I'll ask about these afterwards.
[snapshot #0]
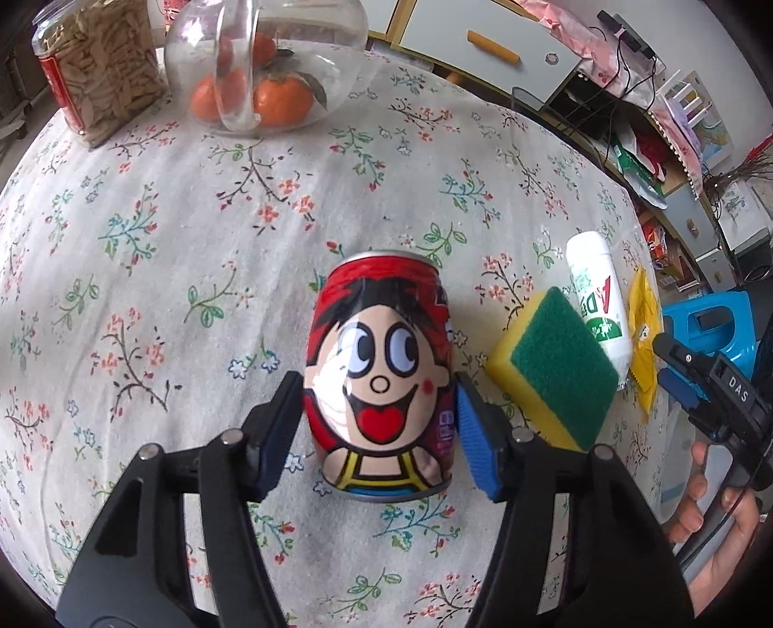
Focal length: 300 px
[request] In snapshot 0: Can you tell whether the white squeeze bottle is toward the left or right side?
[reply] right
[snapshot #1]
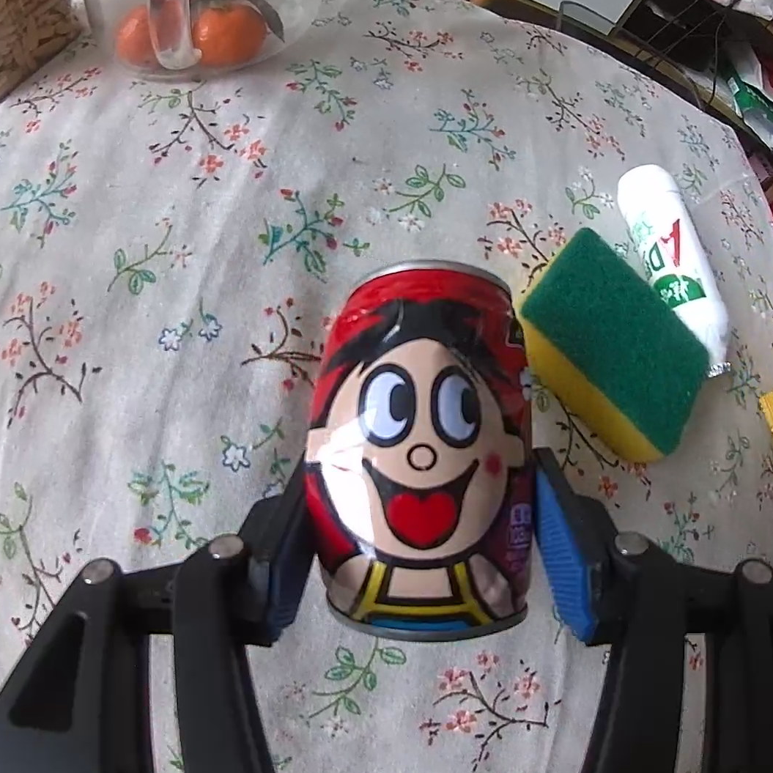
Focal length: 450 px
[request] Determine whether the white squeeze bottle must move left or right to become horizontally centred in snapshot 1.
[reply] left
